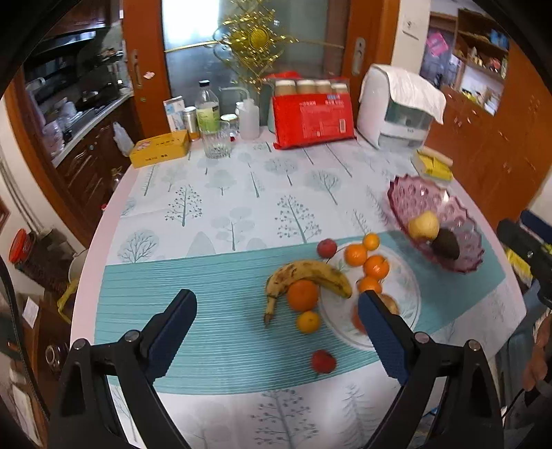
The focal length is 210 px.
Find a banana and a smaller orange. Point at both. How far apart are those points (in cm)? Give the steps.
Banana: pixel (311, 273), depth ~ 31.3 cm
Smaller orange: pixel (308, 322), depth ~ 26.1 cm
Offset across the image ~ 5.8 cm
Depth offset = 31.3 - 26.1 = 5.2 cm
Total distance = sqrt(offset across the image**2 + depth offset**2) = sqrt(5.8**2 + 5.2**2) = 7.8 cm
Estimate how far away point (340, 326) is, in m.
0.29
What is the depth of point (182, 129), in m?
0.59
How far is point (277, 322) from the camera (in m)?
0.29
